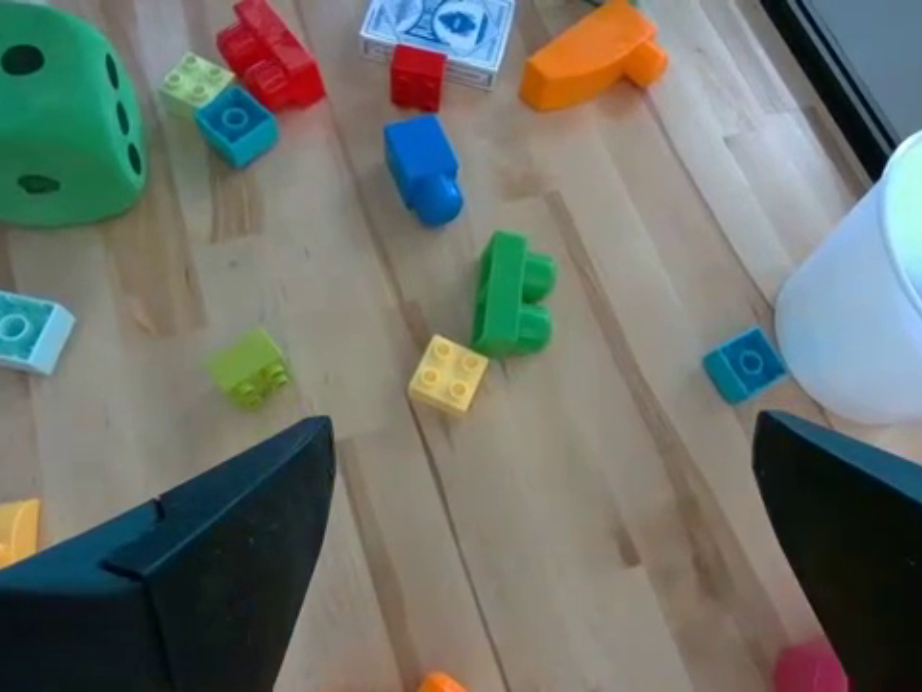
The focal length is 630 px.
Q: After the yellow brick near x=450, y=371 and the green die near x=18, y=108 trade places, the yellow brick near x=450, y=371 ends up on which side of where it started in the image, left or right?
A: Left
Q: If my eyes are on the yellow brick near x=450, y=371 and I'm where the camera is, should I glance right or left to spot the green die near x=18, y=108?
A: Left
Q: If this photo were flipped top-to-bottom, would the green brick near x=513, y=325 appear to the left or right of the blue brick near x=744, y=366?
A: Left
